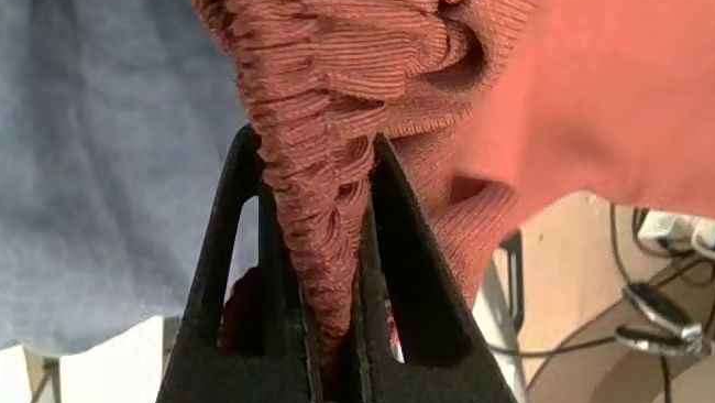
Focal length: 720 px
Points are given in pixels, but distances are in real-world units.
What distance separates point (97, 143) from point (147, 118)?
That's roughly 1.5 cm.

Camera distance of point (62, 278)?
Somewhere near 17.8 cm.

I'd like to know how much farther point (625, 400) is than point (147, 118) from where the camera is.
The gap is 105.3 cm.

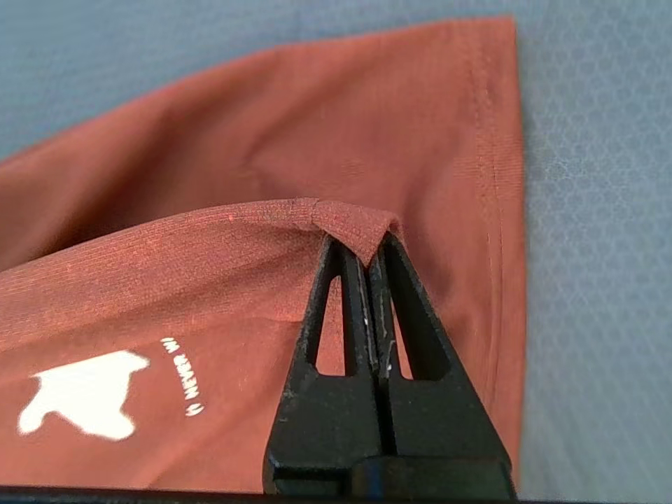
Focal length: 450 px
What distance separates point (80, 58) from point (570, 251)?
That's roughly 27.0 cm.

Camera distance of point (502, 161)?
Somewhere near 18.7 cm.

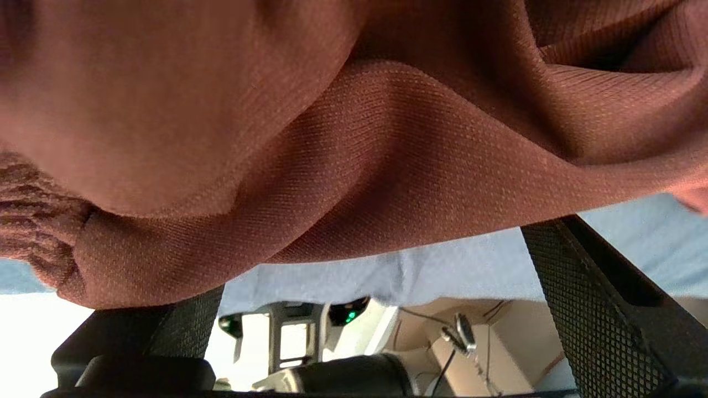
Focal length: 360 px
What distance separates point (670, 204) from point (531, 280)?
That's roughly 11.0 cm.

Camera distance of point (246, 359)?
Somewhere near 80.8 cm.

